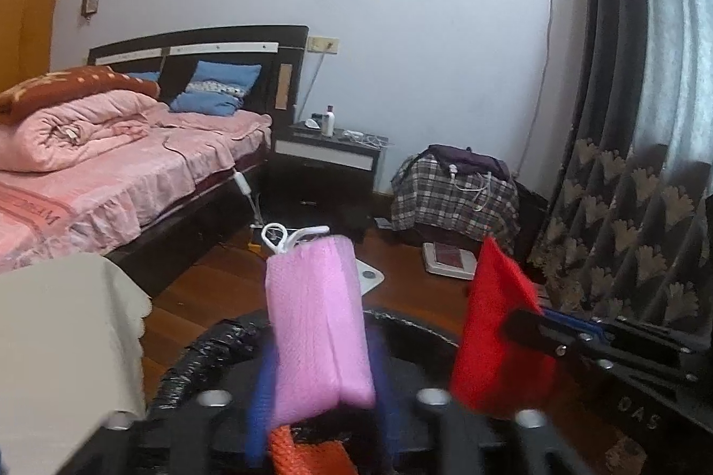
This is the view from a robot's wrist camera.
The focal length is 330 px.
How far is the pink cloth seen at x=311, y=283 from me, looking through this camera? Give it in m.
Somewhere near 0.115 m.

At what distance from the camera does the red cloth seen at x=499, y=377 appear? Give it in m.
Depth: 0.155 m.

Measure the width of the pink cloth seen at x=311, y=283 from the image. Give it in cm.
Close to 2.9 cm.

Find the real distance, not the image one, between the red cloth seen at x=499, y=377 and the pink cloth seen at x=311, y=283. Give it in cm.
It's about 12.6 cm.

